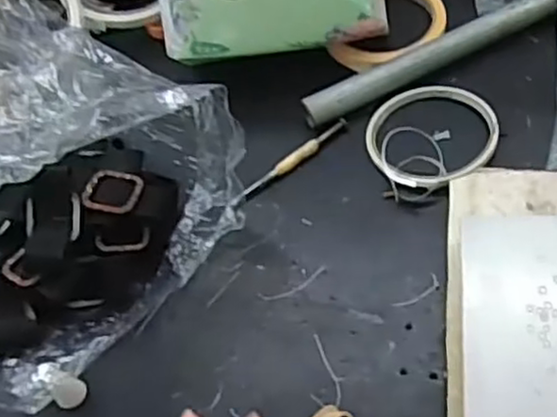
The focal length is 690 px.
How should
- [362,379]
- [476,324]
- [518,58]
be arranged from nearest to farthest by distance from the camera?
[476,324] → [362,379] → [518,58]

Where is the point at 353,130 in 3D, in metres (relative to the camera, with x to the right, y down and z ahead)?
(0.051, -0.052, 0.457)

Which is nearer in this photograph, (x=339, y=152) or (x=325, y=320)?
(x=325, y=320)

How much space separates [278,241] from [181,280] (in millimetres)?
63

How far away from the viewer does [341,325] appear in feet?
1.247

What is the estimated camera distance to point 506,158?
430 mm

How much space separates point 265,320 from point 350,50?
21.6 centimetres

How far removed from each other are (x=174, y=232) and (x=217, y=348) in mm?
68

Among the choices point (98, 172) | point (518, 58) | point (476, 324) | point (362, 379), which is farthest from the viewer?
point (518, 58)

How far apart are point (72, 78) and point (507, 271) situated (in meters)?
0.238

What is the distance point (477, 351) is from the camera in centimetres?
30.7

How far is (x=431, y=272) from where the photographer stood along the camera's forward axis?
389 mm

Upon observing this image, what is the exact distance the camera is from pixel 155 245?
0.409 meters

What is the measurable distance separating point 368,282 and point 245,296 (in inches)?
2.74

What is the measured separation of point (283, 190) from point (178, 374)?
0.415 feet

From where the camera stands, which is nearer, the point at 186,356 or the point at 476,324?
the point at 476,324

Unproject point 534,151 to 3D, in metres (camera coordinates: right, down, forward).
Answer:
(0.166, -0.037, 0.427)

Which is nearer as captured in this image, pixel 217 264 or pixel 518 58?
pixel 217 264

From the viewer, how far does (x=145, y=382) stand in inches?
15.21

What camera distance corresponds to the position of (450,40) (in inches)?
18.28

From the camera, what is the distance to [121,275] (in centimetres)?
40.9

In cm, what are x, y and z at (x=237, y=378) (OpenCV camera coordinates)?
(-1.9, 8.9, 37.6)

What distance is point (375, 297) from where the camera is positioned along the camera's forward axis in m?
0.386
